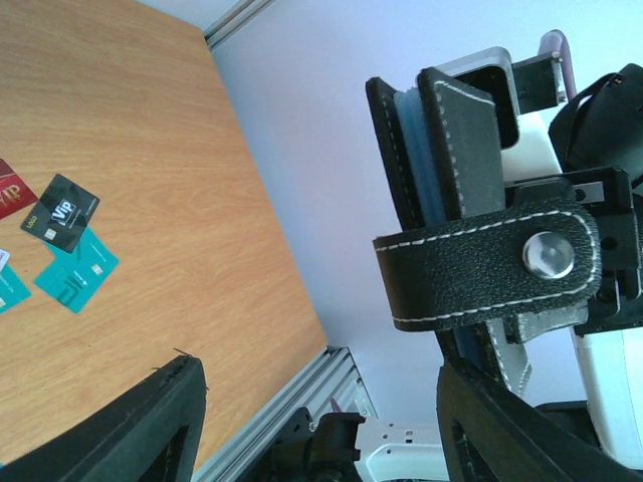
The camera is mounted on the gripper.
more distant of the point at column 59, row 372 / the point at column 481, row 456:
the point at column 59, row 372
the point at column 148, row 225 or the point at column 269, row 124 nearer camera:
the point at column 148, row 225
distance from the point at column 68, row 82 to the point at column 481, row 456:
603 mm
